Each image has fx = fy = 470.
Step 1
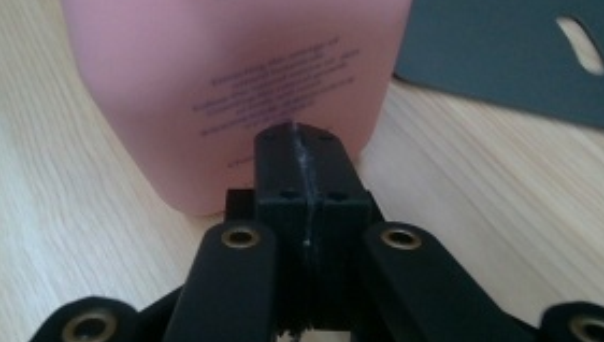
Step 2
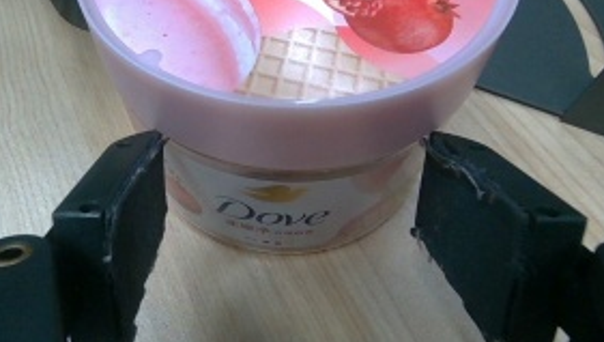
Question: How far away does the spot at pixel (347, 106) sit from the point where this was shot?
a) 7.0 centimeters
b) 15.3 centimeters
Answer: a

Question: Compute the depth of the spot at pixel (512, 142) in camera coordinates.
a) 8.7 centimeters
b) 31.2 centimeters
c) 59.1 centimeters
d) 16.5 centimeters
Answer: d

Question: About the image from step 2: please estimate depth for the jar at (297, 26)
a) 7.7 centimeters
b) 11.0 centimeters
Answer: a

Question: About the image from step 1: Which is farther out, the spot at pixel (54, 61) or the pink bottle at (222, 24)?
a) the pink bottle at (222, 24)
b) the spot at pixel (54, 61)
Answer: b

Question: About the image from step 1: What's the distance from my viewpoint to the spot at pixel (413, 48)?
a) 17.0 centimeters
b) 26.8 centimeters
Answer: a

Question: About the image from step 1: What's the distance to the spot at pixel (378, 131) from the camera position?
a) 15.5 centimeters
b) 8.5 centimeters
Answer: a

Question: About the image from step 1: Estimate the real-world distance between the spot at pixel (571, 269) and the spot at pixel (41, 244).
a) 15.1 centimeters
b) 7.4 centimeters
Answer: a

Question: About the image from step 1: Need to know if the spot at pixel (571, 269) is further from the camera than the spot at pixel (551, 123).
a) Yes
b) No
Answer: b

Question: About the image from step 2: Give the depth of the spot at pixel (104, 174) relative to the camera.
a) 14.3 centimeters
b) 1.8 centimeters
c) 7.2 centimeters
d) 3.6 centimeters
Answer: c

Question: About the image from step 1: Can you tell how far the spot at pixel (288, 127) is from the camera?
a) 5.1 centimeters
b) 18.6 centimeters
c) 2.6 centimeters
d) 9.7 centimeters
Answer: d

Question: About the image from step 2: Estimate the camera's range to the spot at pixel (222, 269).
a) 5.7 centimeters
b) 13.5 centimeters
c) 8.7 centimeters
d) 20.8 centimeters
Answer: b

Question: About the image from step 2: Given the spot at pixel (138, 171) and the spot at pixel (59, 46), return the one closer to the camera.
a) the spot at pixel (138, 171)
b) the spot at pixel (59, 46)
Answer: a

